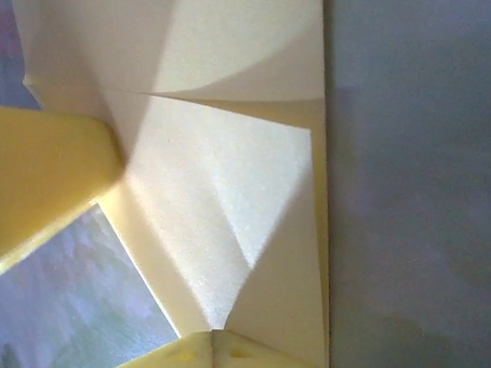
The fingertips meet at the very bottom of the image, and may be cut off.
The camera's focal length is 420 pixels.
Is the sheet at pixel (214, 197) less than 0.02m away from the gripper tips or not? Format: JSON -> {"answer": false}
